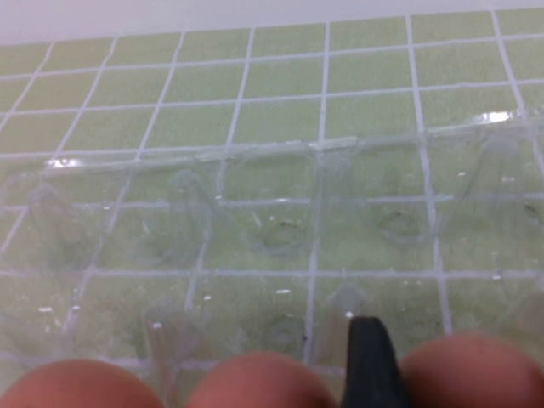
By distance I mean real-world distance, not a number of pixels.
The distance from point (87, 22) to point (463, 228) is 11.5 inches.
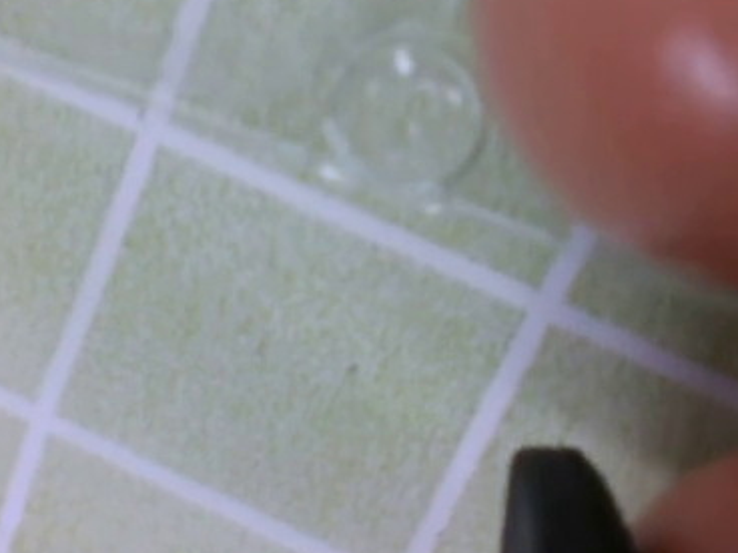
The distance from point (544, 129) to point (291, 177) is 2.3 inches.
